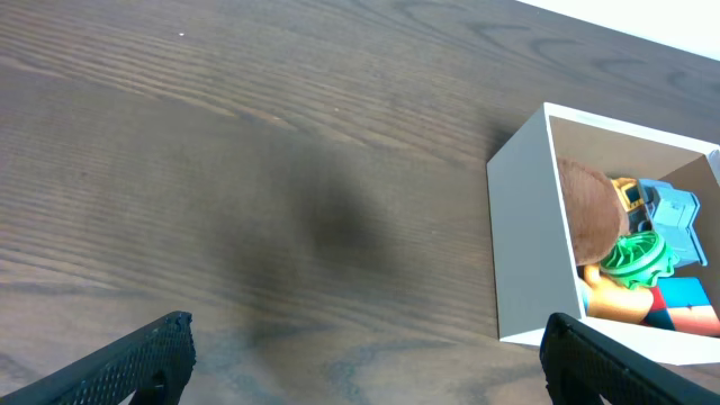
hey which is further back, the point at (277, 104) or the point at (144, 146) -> the point at (277, 104)
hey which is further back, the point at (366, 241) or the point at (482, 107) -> the point at (482, 107)
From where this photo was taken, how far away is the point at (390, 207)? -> about 35.3 cm
